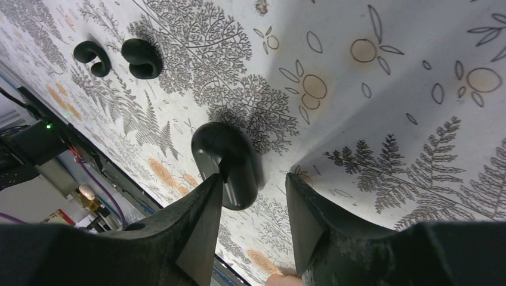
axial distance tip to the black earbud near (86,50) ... 9cm
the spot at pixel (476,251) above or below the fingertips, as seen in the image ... Below
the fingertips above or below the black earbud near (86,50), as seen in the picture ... Below
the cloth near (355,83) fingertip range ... 8cm
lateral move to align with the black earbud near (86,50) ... Left: 12cm
